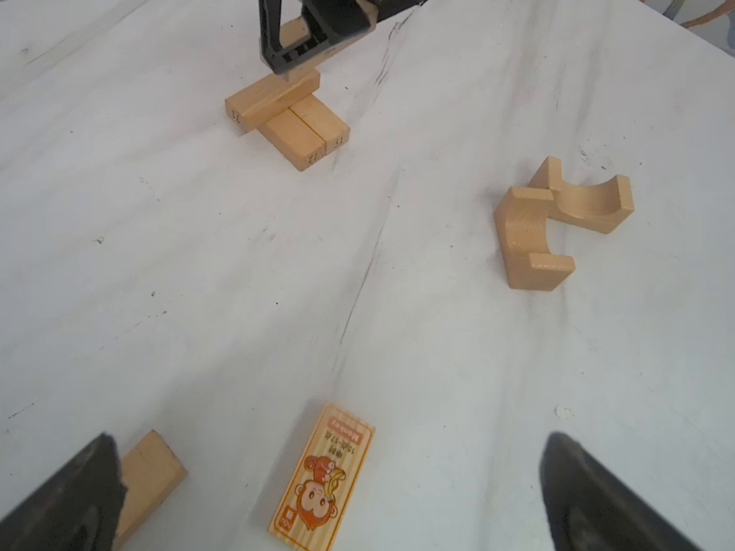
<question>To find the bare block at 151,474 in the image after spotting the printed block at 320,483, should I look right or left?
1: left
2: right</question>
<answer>1</answer>
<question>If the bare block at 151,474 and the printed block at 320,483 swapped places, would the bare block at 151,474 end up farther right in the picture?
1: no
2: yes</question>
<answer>2</answer>
